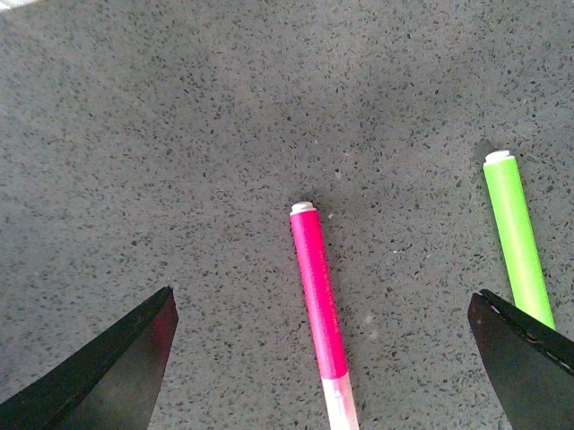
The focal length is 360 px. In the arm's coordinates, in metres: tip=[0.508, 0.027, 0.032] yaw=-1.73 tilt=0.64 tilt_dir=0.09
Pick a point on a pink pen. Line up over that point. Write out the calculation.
Pink pen: at (306, 224)
Going straight down, the gripper lands at: (332, 276)
Offset right in the picture ≈ -0.014 m
Offset up in the picture ≈ 0.028 m
Picture right, in the arm's axes = (cos(yaw), sin(yaw)) = (cos(-1.73), sin(-1.73)) = (-0.159, -0.987)
Picture up, in the arm's axes = (-sin(yaw), cos(yaw)) = (0.987, -0.159)
Move = offset right * picture right + offset up * picture up = -0.014 * (-0.159, -0.987) + 0.028 * (0.987, -0.159) = (0.030, 0.009) m
Goal = tip + move = (0.508, 0.027) + (0.030, 0.009) = (0.538, 0.036) m
Length of the move = sqrt(0.030^2 + 0.009^2) = 0.031 m
Lined up to begin with (within 0.02 m)? 0.031 >= 0.02, so no
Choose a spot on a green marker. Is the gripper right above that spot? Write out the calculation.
Green marker: at (500, 167)
Going straight down, the gripper lands at: (332, 276)
Offset right in the picture ≈ 0.084 m
Offset up in the picture ≈ 0.057 m
Picture right, in the arm's axes = (cos(yaw), sin(yaw)) = (cos(-1.73), sin(-1.73)) = (-0.159, -0.987)
Picture up, in the arm's axes = (-sin(yaw), cos(yaw)) = (0.987, -0.159)
Move = offset right * picture right + offset up * picture up = 0.084 * (-0.159, -0.987) + 0.057 * (0.987, -0.159) = (0.043, -0.092) m
Goal = tip + move = (0.508, 0.027) + (0.043, -0.092) = (0.551, -0.065) m
Length of the move = sqrt(0.043^2 + (-0.092)^2) = 0.102 m
Lined up (within 0.02 m)? 0.102 >= 0.02, so no
